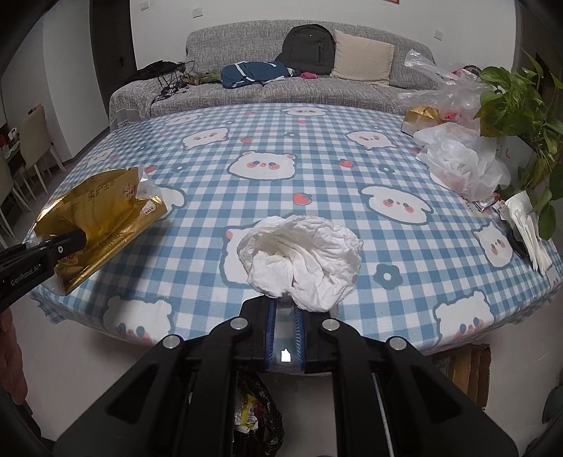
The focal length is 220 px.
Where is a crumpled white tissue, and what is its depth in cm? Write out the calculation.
Pixel: (303, 257)
Edge pixels: (244, 236), (356, 281)
Size in the image = √((356 − 244)² + (281 − 236)²) = 121 px
Actual size ≈ 6.0 cm
Distance = focal length × actual size ÷ size in the image = 220 × 6.0 ÷ 121 = 10.9 cm
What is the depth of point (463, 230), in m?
0.23
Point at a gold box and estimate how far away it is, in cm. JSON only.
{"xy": [421, 118], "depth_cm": 38.3}
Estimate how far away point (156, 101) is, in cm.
88.5
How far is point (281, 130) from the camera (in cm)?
40.5
